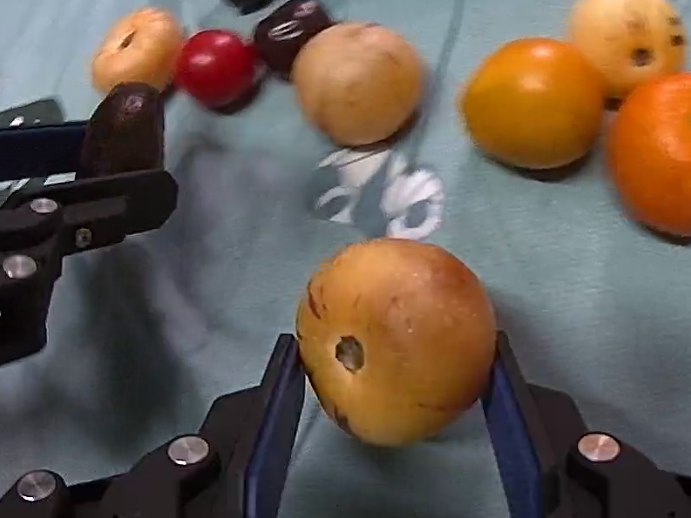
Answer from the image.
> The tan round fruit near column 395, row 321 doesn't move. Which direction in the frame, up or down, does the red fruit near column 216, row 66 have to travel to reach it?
Down
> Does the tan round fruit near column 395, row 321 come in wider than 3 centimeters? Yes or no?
Yes
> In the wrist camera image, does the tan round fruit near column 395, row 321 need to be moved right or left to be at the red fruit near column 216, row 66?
Left
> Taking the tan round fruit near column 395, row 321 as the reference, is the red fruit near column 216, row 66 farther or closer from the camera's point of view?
Farther
